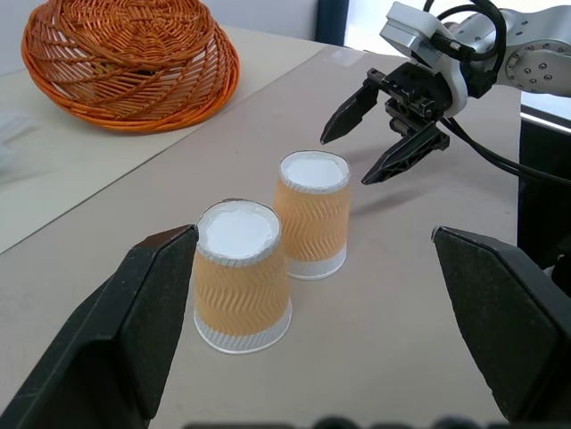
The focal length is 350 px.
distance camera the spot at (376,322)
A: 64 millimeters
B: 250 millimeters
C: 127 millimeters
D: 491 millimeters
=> B: 250 millimeters
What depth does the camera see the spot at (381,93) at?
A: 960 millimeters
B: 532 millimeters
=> B: 532 millimeters
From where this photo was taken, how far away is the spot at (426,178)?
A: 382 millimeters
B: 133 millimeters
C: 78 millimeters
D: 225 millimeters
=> A: 382 millimeters
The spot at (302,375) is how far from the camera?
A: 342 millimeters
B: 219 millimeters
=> B: 219 millimeters
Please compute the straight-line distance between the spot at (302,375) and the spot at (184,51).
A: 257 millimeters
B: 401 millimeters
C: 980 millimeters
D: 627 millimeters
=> B: 401 millimeters
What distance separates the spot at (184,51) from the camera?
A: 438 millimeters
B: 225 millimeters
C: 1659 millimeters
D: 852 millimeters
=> A: 438 millimeters
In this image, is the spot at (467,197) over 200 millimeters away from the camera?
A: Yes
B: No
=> A: Yes
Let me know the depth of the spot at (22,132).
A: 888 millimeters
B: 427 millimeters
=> B: 427 millimeters
